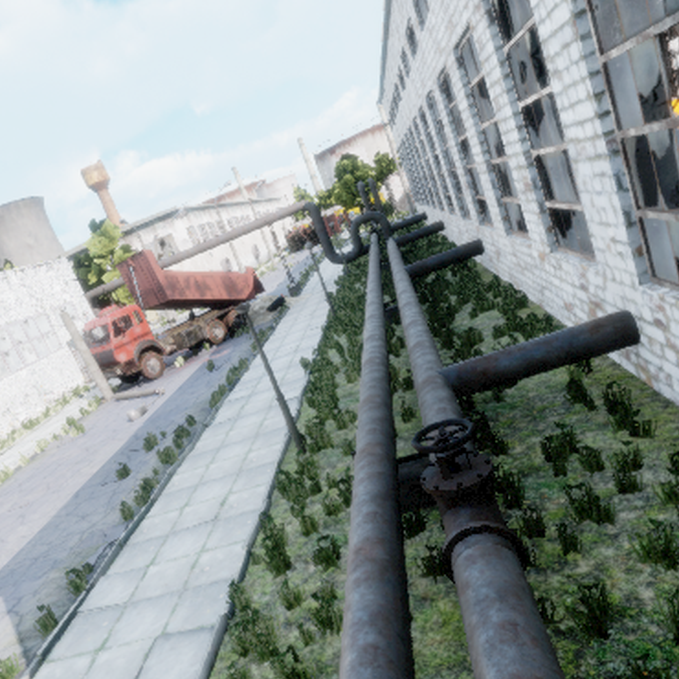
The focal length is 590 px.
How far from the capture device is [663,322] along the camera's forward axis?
8607 mm

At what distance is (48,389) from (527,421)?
2889 cm

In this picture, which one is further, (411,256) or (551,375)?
(411,256)

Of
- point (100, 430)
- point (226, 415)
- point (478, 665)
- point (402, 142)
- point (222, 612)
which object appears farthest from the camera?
point (402, 142)

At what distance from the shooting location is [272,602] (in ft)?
24.7

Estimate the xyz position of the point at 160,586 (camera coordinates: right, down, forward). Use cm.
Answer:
(-287, 396, 884)

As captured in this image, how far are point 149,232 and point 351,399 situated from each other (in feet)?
169

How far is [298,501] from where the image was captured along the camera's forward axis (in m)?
9.66

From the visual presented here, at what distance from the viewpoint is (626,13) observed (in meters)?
8.79

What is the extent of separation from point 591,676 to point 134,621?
6.11m

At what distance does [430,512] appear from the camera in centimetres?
842

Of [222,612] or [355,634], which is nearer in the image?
[355,634]

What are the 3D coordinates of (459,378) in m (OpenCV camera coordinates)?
(1.92, 0.69, 9.98)

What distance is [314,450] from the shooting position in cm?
1191

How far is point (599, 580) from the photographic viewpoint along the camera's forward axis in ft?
20.3

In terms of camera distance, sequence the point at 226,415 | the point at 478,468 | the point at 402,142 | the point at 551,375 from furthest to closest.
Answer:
the point at 402,142 > the point at 226,415 > the point at 551,375 > the point at 478,468

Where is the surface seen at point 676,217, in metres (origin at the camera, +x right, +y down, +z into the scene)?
(3.92, -1.40, 7.65)

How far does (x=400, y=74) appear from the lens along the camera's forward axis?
33519 millimetres

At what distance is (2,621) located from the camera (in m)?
9.42

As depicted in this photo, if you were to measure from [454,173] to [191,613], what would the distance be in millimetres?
22098

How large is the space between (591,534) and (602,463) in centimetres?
136

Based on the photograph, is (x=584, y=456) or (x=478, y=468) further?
(x=584, y=456)

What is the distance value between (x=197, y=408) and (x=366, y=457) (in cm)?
1255
